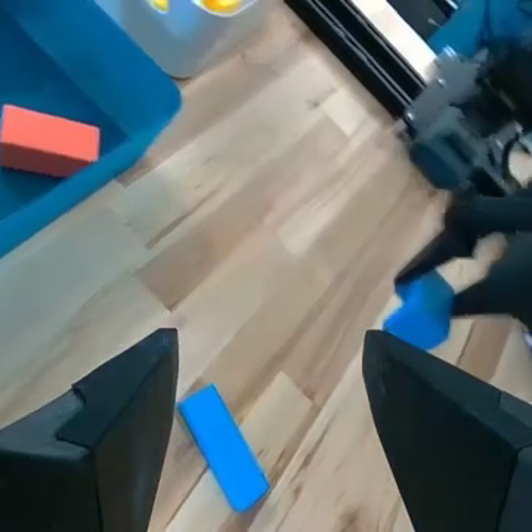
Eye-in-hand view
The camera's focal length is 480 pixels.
Exchanging the red block at (49,145) with the smooth blue block at (210,421), does the red block at (49,145) travel toward the image's right or left side?
Right
If the image is turned a quarter turn counterclockwise, does the smooth blue block at (210,421) end up lower or higher than the red block at (49,145)?
Higher
